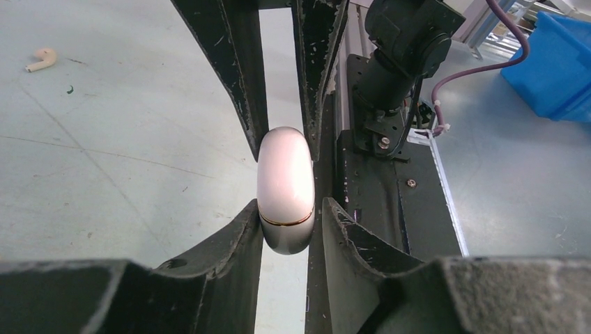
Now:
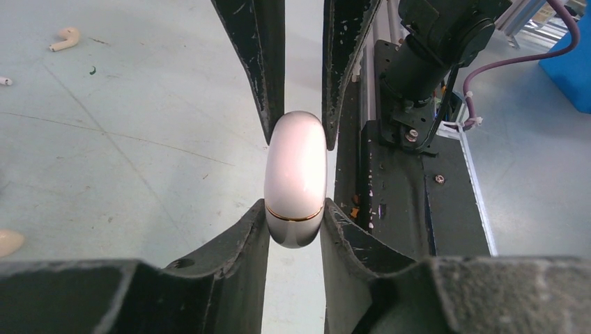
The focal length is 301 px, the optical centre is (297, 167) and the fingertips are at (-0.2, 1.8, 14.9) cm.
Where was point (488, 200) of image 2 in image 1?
[458, 201]
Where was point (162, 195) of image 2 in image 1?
[142, 208]
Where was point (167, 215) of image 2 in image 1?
[147, 228]
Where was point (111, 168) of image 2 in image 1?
[90, 184]
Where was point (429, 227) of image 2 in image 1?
[403, 228]
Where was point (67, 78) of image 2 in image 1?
[44, 97]
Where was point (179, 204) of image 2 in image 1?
[159, 217]
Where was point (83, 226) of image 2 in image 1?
[61, 242]
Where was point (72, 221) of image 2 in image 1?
[50, 238]
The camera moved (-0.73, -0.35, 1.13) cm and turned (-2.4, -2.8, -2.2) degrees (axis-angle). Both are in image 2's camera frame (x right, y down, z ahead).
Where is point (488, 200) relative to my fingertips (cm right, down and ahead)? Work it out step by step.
Match in image 1: (458, 201)
Lens distortion: small
Corrected for the turn = (458, 201) rotated by (2.4, 2.8, 2.2) degrees = (475, 196)
Disparity in x = 475 − 488 = -13 px
Pixels from centre = 475 − 297 = 178 px
Depth = (focal length × move right − pixels from centre × move ahead) ÷ disparity = (301 × (-0.73) − 178 × 1.13) ÷ (-13) = (-219.73 − 201.14) ÷ (-13) = -420.87 ÷ (-13) = 32.4 cm
Right of the camera ≈ 20.8 cm
Down from the camera ≈ 3.5 cm
From the fingertips = (right, down, depth) − fingertips = (20.8, 3.5, 32.4) − (-0.2, 1.8, 14.9) = (21.0, 1.7, 17.5) cm
Would closing now pinch that exact spot? no
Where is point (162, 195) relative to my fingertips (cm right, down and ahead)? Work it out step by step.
Match in image 1: (142, 208)
Lens distortion: small
Corrected for the turn = (142, 208) rotated by (2.4, 2.8, 2.2) degrees = (160, 189)
Disparity in y = 189 − 195 = -6 px, too small to triangulate
Estimated depth ≈ 23.5 cm
Right of the camera ≈ -10.7 cm
Down from the camera ≈ 2.2 cm
From the fingertips = (right, down, depth) − fingertips = (-10.7, 2.2, 23.5) − (-0.2, 1.8, 14.9) = (-10.5, 0.4, 8.6) cm
Would closing now pinch that exact spot? no
